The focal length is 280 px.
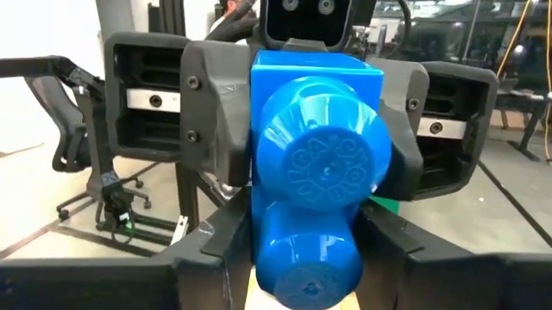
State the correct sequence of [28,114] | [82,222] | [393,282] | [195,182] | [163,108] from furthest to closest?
1. [28,114]
2. [82,222]
3. [195,182]
4. [163,108]
5. [393,282]

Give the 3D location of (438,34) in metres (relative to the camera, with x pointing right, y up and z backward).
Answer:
(2.292, 1.663, -3.887)

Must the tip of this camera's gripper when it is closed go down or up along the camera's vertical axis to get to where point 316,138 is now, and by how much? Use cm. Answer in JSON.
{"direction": "up", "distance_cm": 2.2}

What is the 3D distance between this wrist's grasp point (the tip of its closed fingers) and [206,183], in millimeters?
555

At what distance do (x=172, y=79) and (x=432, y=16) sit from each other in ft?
15.594

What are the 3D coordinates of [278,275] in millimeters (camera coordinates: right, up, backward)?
(1, -33, -74)

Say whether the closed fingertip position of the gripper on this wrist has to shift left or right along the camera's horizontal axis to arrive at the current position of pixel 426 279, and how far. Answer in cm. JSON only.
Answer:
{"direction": "right", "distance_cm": 1.9}

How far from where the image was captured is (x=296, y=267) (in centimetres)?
7.3

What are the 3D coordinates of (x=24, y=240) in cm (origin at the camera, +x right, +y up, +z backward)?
(-177.0, -62.5, -196.2)

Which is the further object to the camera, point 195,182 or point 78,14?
point 78,14

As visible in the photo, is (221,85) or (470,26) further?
(470,26)

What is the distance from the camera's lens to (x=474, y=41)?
3763 millimetres

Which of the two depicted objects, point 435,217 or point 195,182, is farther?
point 435,217

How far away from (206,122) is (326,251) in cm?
7.6

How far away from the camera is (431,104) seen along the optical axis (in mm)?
135

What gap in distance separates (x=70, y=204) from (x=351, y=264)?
9.536 ft

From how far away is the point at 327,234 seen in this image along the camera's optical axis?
0.250 ft

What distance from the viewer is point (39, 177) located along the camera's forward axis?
9.237 ft

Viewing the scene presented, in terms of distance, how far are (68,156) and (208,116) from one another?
7.423ft

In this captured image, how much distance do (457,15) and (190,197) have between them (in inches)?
181.48

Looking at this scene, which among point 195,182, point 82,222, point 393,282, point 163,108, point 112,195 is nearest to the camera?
point 393,282

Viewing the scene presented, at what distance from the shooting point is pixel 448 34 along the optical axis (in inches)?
151.52

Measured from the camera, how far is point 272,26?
152mm

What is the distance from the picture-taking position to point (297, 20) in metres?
0.150

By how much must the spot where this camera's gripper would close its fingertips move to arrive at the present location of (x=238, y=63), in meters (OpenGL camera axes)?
(-0.026, 0.056, -0.007)

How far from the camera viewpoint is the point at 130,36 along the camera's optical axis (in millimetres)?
124

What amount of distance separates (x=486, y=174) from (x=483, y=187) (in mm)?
389
